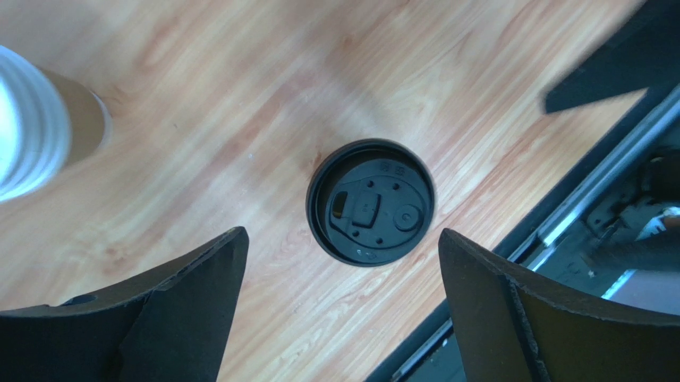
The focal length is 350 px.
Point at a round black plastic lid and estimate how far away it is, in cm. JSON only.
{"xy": [372, 189], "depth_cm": 21.9}
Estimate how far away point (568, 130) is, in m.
0.36
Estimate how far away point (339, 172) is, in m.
0.22
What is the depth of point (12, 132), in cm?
15.9
